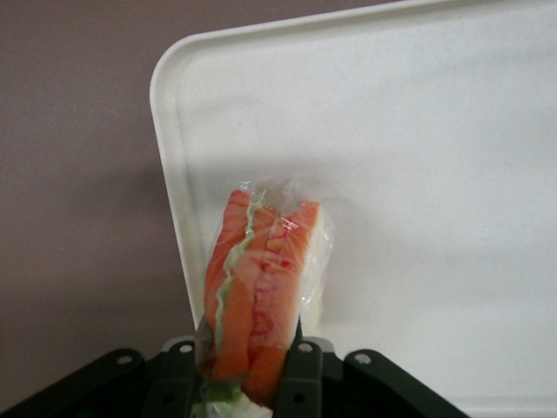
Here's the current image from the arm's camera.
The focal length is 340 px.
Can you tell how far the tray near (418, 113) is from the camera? Around 18.9 cm.
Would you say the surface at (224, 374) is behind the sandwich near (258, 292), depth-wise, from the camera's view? Nope.
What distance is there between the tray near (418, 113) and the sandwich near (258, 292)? Around 13.5 cm.
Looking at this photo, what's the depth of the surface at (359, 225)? Around 20.9 cm.
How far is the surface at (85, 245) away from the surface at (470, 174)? Around 25.6 cm.
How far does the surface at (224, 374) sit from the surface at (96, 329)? Around 19.4 cm.
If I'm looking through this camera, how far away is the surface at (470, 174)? Around 19.5 cm.
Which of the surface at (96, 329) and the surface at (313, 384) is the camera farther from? The surface at (96, 329).
